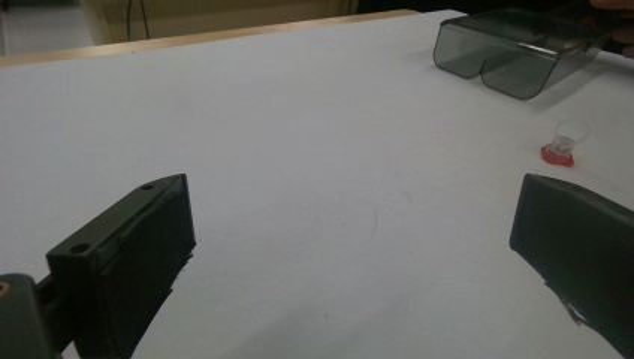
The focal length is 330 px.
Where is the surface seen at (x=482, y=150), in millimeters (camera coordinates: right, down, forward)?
(126, -22, 246)

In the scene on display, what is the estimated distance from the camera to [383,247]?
0.166 m

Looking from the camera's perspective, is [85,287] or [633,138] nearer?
[85,287]

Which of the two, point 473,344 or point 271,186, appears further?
point 271,186

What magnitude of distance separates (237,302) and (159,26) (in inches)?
59.66

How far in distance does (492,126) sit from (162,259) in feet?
0.931

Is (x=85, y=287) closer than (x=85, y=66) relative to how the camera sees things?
Yes

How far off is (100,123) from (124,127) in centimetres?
1.9

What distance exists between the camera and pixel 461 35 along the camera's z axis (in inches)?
13.90

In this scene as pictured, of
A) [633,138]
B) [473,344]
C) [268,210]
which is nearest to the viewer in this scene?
[473,344]

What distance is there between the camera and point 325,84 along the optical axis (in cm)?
31.8

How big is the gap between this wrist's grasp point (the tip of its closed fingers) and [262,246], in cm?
6.8

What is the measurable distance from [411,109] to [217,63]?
8.02 inches

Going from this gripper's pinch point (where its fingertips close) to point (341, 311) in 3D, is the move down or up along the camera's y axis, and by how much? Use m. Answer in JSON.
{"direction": "down", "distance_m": 0.054}

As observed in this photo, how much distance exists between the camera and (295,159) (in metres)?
0.218

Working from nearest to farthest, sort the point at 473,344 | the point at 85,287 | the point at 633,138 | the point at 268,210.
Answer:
the point at 85,287, the point at 473,344, the point at 268,210, the point at 633,138

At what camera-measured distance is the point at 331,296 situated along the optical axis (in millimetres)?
142

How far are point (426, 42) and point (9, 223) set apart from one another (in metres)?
0.481

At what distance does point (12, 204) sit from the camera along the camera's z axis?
6.59 inches

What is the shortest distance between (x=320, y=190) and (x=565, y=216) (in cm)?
13.5

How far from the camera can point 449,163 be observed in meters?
0.228

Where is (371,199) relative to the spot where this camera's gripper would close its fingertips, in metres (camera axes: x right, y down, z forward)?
(0.023, 0.010, 0.082)

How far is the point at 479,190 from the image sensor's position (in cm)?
20.8

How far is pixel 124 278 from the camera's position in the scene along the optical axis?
61 mm

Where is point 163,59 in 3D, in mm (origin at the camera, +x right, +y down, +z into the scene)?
(-159, -125, 335)

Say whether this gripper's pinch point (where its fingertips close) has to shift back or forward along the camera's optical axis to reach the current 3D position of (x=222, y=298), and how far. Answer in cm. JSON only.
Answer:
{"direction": "forward", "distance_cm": 2.5}

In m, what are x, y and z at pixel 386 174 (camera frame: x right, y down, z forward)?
(0.046, -0.004, 0.213)
